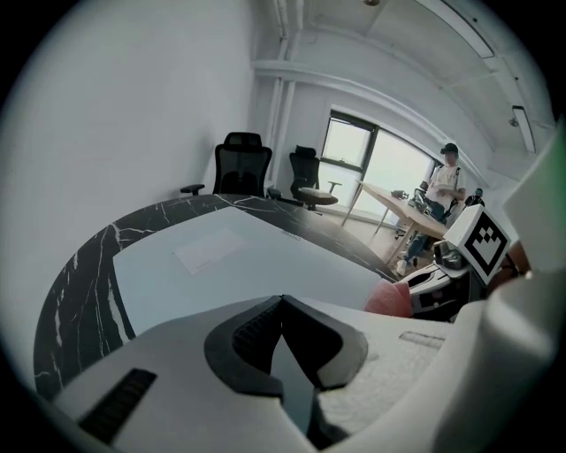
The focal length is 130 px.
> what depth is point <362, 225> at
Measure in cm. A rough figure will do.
Maybe 222 cm.
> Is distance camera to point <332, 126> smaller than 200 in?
yes
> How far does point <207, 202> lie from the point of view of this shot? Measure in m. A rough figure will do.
About 0.43 m from the camera.
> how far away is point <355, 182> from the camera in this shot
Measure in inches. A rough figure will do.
I'd estimate 93 in.
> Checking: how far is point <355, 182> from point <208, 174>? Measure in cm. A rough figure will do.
Somewhere around 251 cm.
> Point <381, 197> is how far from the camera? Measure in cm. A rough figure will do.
The depth is 117 cm.
